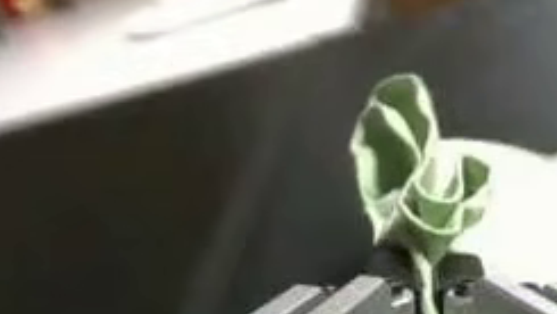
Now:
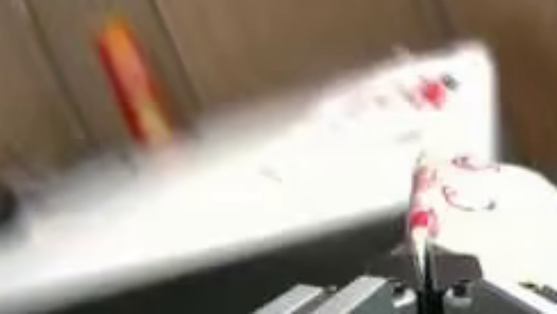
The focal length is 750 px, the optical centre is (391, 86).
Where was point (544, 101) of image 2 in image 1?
out of view
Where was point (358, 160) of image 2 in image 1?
[224, 21]
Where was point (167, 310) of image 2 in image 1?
[14, 157]
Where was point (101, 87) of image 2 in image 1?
out of view
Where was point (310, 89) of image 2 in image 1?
out of view
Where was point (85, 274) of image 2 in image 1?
out of view
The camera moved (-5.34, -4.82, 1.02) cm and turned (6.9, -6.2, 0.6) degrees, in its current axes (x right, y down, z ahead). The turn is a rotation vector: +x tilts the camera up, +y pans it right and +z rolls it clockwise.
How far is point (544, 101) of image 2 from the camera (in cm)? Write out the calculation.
Same point in image 1: out of view, so can't triangulate
Estimated depth ≈ 113.6 cm
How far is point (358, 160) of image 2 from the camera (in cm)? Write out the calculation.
Same point in image 1: (224, 21)
Lens distortion: small
Corrected for the turn = (224, 21) rotated by (-6.9, 6.2, -0.6) degrees = (308, 113)
Parallax in x = 308 - 358 = -50 px
Pixels from centre = 308 - 391 = -83 px
Depth = (focal length · move right - pixels from centre · move ahead) / parallax = (750 · (-5.34) - (-83) · 1.02) / (-50) = (-4005 - (-84.66)) / (-50) = -3920.34 / (-50) = 78.4 cm
